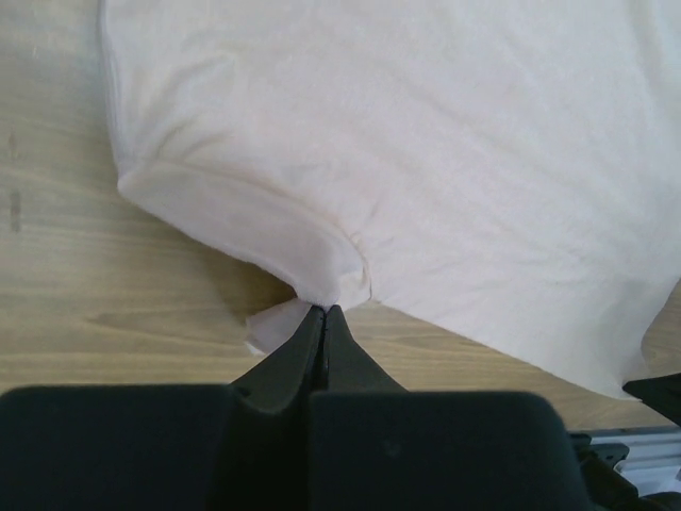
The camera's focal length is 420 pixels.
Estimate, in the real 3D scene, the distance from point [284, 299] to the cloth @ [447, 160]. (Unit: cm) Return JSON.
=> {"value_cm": 16.6}
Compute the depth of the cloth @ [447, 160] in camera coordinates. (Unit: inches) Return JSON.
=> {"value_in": 12.9}
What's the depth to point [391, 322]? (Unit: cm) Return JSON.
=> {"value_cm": 35.8}
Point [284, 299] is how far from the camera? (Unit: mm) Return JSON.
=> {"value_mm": 311}
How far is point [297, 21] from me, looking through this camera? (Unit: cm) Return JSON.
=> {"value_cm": 25.3}
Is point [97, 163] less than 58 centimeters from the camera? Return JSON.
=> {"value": true}
